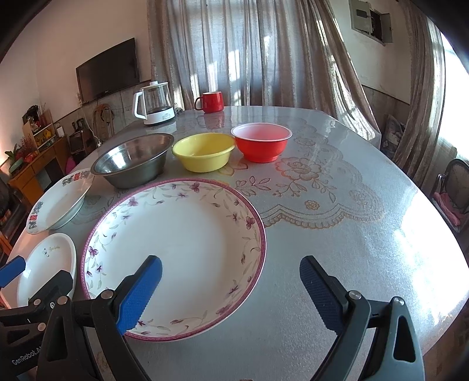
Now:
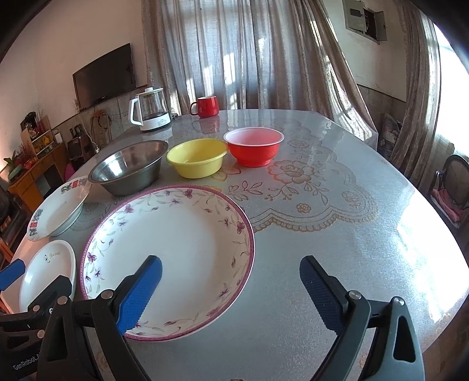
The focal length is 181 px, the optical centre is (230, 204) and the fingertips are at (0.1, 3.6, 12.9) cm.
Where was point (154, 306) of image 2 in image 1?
[155, 306]
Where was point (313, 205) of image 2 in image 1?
[321, 202]
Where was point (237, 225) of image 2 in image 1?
[247, 220]
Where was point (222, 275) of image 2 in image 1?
[231, 271]
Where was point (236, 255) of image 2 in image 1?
[246, 251]
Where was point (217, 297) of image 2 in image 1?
[226, 294]
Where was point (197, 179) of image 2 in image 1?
[204, 173]
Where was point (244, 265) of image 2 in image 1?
[255, 261]
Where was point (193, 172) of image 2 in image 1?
[200, 165]
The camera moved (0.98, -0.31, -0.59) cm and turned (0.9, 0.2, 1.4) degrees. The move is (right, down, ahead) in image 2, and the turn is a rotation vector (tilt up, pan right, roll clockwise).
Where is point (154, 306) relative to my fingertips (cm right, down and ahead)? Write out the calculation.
Match in image 1: (155, 306)
Lens distortion: too large to triangulate
Estimated depth ~ 14.1 cm
Right of the camera ~ -7.2 cm
Down from the camera ~ 9.7 cm
From the fingertips = (right, down, depth) - fingertips = (-7.2, 9.7, 14.1) - (0.1, 3.6, 12.9) = (-7.3, 6.1, 1.2) cm
Between the fingers? no
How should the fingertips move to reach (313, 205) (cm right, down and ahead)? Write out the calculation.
Match in image 1: (321, 202)
Lens distortion: small
With the camera's turn undone = (321, 202) rotated by (-0.9, -0.2, -1.4) degrees = (320, 203)
Shift in x = 320 - 313 = 7 px, too small to triangulate
Estimated depth ~ 24.2 cm
Right of the camera ~ 12.0 cm
Down from the camera ~ 0.1 cm
From the fingertips = (right, down, depth) - fingertips = (12.0, 0.1, 24.2) - (0.1, 3.6, 12.9) = (11.9, -3.5, 11.3) cm
Between the fingers? no
